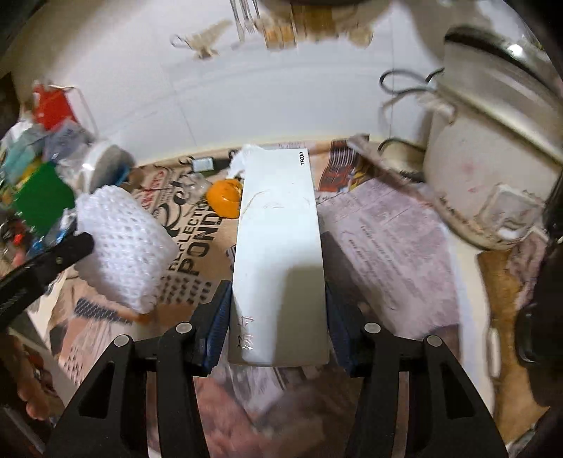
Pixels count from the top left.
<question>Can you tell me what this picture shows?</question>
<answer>A black gripper reaches over a counter covered with printed paper, where a tall white block-like object stands out among other household items in front of a pale tiled wall.</answer>
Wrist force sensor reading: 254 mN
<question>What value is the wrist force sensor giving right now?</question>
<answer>The wrist force sensor reads 254 mN.</answer>
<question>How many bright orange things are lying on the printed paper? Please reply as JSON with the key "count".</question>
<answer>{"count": 1}</answer>
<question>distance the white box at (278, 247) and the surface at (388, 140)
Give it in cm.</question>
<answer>38</answer>
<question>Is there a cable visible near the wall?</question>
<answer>Yes, a dark cable is visible near the wall.</answer>
